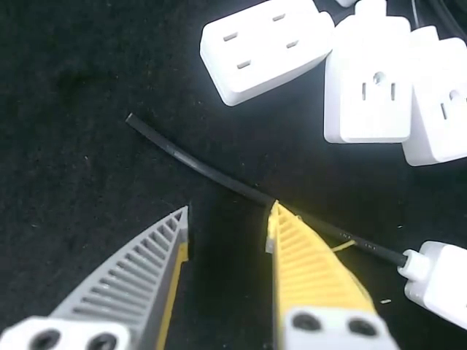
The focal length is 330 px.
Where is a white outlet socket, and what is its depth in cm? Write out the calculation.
Pixel: (257, 49)
Endpoints: (208, 70), (330, 17)
Size in pixels = sqrt((330 - 208)**2 + (70 - 17)**2) = 133 px
Real size ~ 5.4 cm
Depth = focal length * real size / size in pixels = 330 * 5.4 / 133 = 13.4 cm
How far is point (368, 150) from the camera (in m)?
0.148
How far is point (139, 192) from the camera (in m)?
0.140
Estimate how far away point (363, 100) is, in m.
0.127
